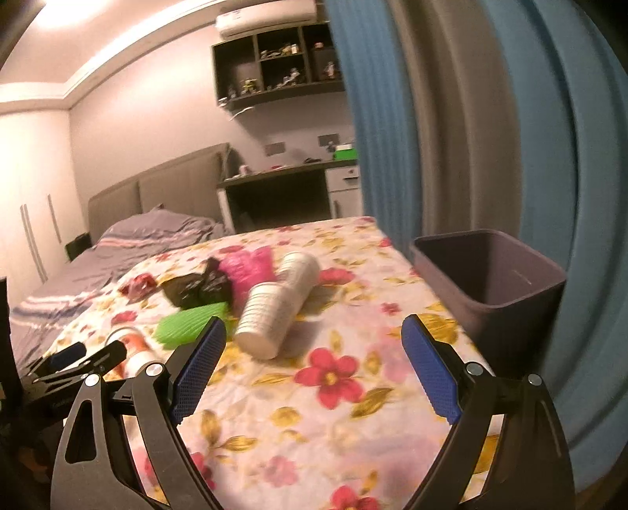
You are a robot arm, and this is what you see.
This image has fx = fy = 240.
- Does the white cup at [271, 314] stretch wider than 0.1 m? (yes/no)
- no
- Work out whether the white cup at [271, 314] or the grey bin at [491, 283] is the more distant one.
- the grey bin
